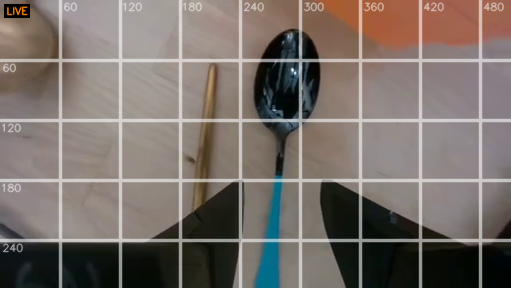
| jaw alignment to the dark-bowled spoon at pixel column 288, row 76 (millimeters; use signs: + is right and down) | (+6, -43) |
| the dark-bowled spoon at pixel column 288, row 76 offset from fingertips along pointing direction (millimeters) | 37 |
